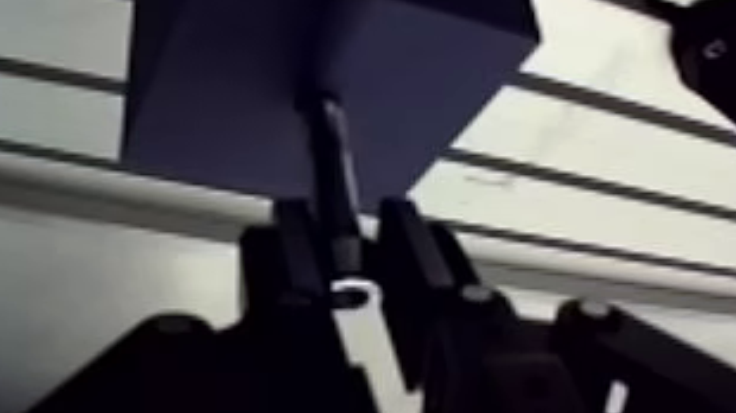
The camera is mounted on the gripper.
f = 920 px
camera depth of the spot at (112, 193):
36.1 cm.
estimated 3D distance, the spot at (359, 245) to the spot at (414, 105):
4.5 cm.
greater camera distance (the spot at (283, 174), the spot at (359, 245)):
The spot at (283, 174).
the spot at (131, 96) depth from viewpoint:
20.5 cm.
